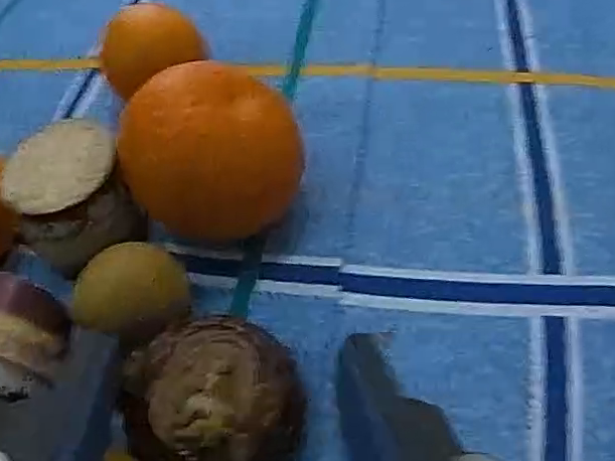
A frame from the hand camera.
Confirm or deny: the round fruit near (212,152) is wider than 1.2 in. Yes.
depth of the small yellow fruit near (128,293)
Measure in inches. 5.3
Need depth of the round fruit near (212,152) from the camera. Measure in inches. 5.6
